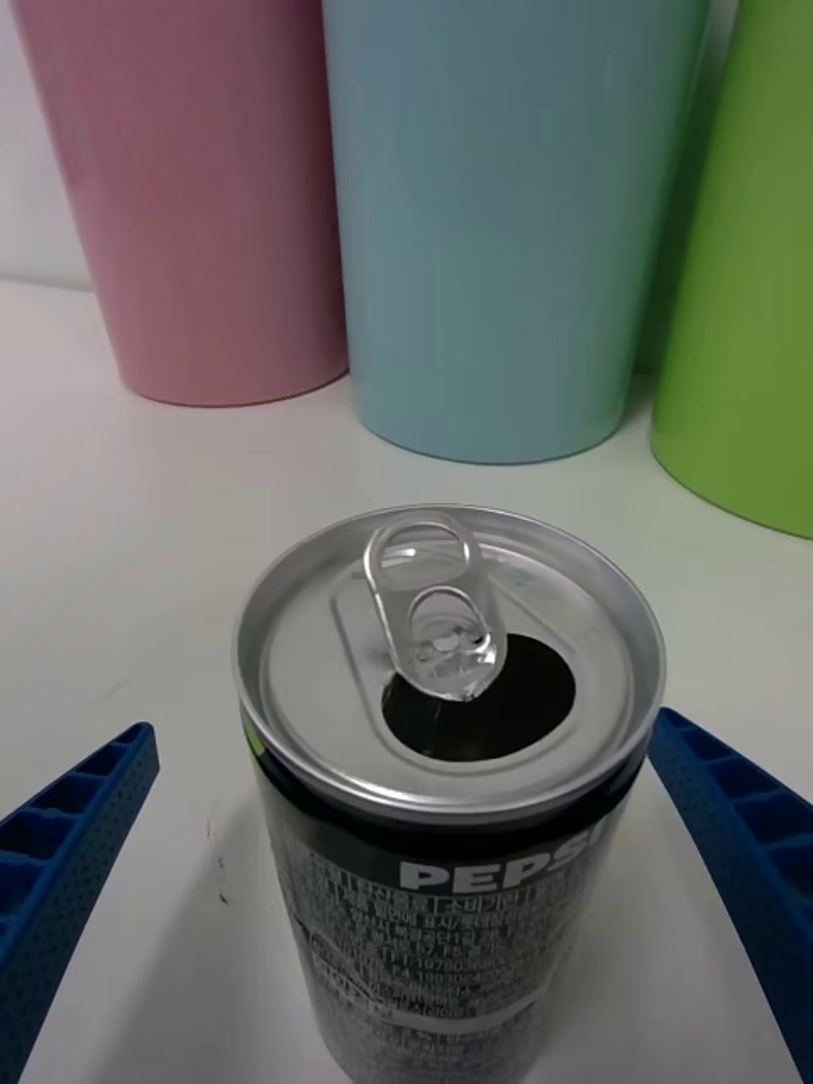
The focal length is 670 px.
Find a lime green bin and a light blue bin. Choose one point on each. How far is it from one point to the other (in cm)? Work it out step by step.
Lime green bin: at (735, 397), depth ≈ 26.4 cm
Light blue bin: at (500, 212), depth ≈ 25.5 cm
Gap across the image ≈ 11.8 cm
Depth gap = 26.4 - 25.5 = 0.9 cm
Total distance = sqrt(gap across the image^2 + depth gap^2) = sqrt(11.8^2 + 0.9^2) = 11.8 cm
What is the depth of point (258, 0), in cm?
27.3
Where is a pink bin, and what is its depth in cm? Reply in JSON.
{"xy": [199, 178], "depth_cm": 30.6}
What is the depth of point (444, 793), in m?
0.065
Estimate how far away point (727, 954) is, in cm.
14.5
